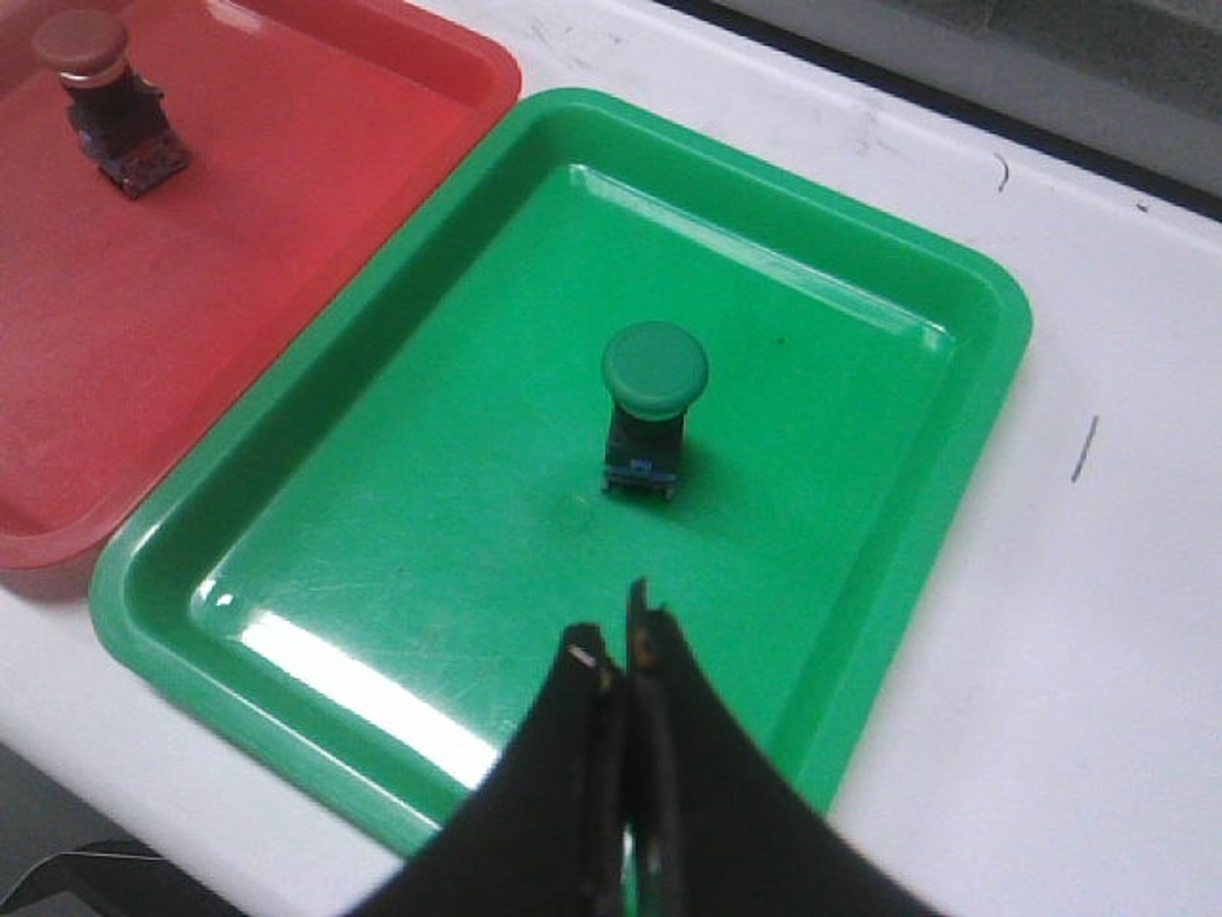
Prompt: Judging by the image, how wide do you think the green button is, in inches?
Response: about 1.4 inches

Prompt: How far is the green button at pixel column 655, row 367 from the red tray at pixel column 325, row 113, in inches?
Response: about 10.5 inches

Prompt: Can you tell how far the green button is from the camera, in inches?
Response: about 12.8 inches

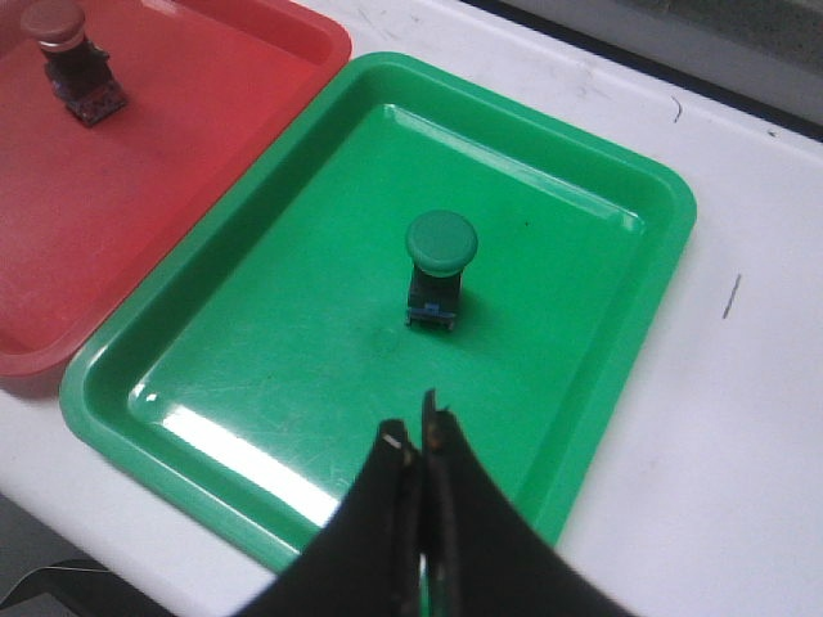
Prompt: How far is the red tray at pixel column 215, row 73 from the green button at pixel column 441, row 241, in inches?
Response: about 10.4 inches

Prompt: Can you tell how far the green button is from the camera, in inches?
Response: about 12.8 inches

